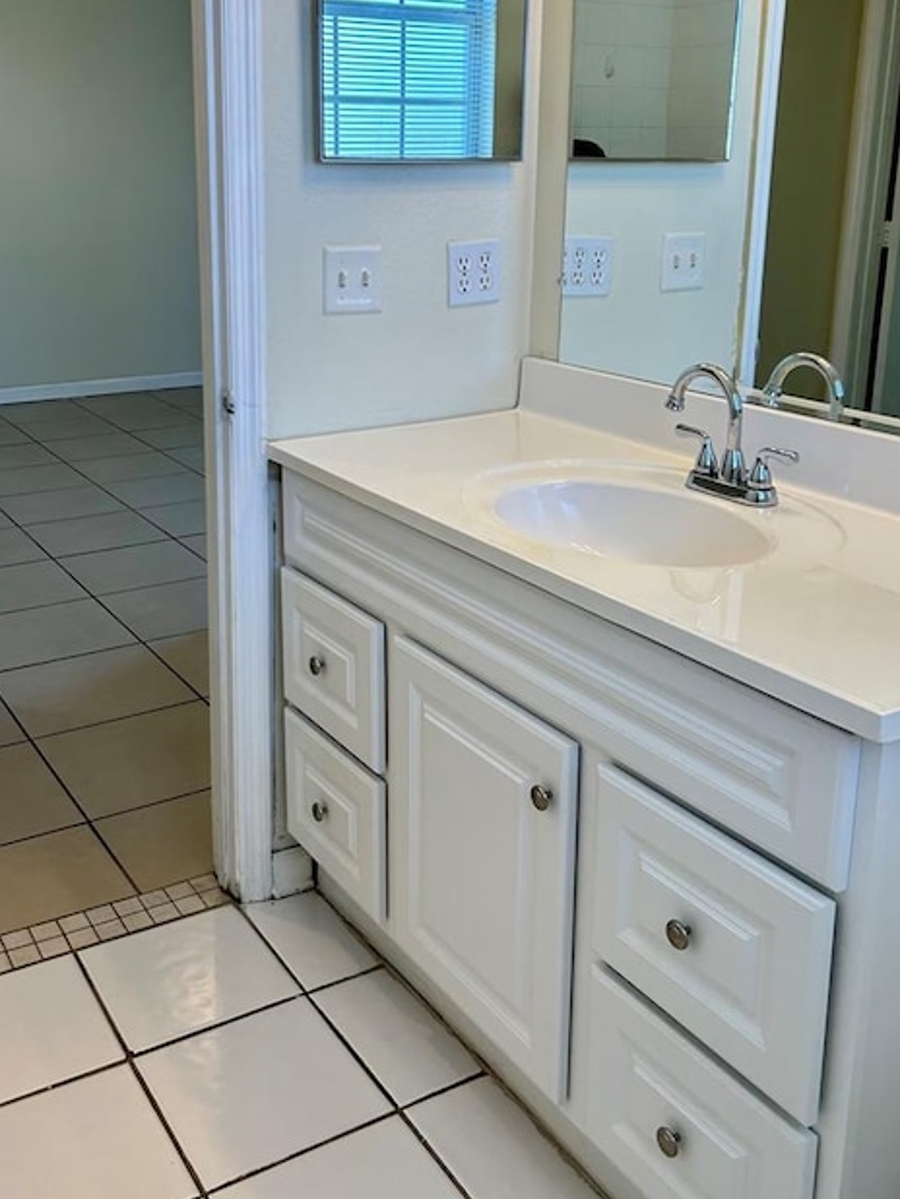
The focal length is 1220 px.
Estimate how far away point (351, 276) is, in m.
2.029
